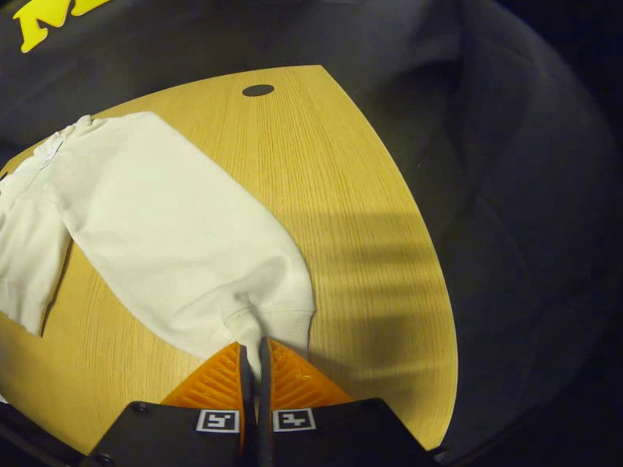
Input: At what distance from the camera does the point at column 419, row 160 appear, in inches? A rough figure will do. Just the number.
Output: 25
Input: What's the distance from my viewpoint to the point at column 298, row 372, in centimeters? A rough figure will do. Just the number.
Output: 11
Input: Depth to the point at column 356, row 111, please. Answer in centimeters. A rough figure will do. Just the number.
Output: 32
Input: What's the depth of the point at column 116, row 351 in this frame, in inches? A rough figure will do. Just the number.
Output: 5
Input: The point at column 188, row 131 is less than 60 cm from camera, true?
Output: Yep.
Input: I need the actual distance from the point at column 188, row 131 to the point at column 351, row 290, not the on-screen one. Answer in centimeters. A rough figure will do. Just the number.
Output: 30
